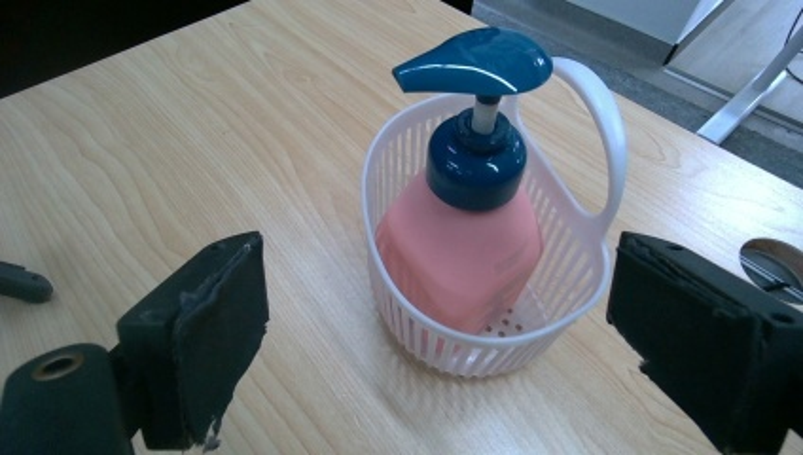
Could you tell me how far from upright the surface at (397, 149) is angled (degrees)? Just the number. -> 18
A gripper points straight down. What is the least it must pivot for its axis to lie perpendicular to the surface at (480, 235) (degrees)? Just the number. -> 64
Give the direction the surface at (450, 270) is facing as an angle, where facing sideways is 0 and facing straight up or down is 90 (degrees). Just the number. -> 31
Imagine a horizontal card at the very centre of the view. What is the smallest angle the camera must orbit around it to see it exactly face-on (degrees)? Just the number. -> 35
